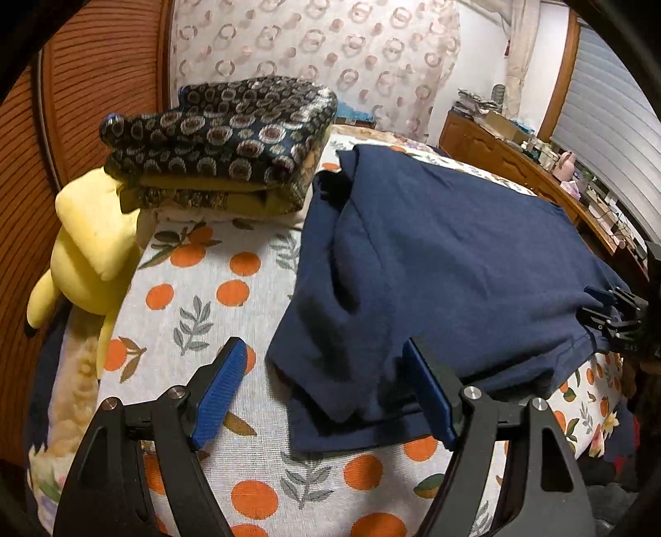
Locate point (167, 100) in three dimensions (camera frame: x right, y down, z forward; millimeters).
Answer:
(-659, -742, 733)

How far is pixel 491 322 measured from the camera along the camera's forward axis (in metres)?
0.132

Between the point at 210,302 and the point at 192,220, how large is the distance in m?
0.074

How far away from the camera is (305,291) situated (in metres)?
0.134

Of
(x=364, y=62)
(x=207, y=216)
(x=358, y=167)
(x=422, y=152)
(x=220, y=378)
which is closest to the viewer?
(x=220, y=378)

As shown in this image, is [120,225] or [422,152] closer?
[120,225]

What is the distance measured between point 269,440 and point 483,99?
2.171 metres

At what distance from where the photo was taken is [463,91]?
1.365m

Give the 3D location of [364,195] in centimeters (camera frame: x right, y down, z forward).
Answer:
(2.8, -5.7, 17.1)

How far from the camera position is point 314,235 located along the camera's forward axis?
16.8 cm

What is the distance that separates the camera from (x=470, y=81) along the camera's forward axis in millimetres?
1357

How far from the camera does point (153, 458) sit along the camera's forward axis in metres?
0.071

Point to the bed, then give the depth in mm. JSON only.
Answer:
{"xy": [231, 298], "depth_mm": 134}

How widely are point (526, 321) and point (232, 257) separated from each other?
20.3cm

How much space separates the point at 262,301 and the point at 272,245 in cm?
4.4

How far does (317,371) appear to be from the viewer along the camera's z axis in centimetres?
10.6

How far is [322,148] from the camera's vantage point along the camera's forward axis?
192 mm

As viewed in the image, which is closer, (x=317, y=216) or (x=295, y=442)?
(x=295, y=442)
